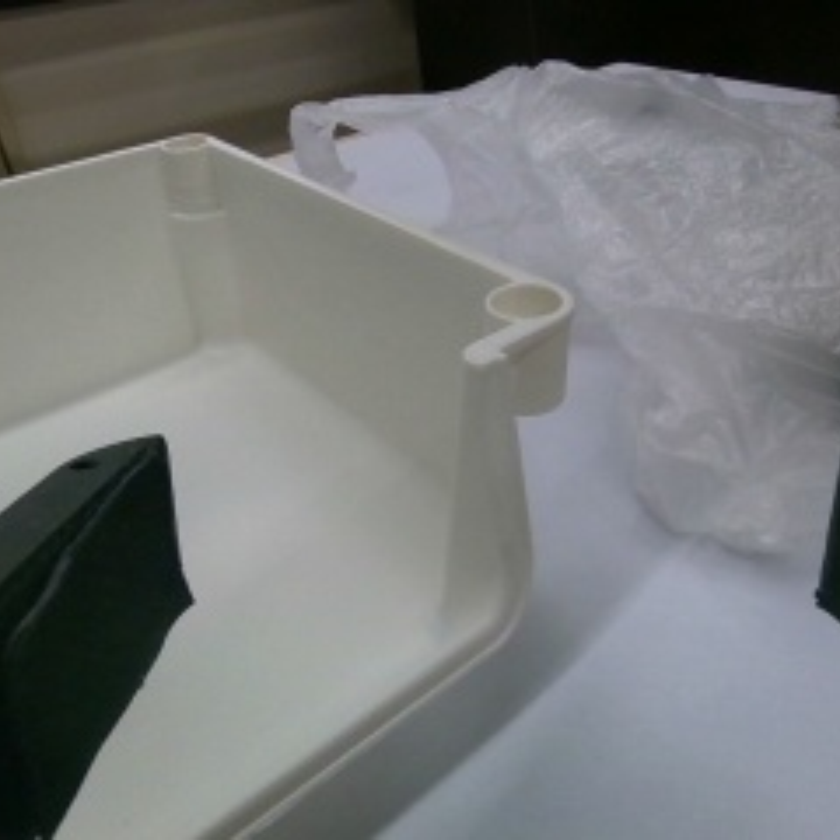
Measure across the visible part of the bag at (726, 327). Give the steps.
Physical span ≈ 13.6 cm
Opposite edges: (719, 536), (734, 95)
Apparent span = √((734 − 719)² + (536 − 95)²) = 441 px
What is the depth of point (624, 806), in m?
0.160
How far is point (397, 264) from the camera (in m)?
0.205
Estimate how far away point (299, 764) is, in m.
0.140
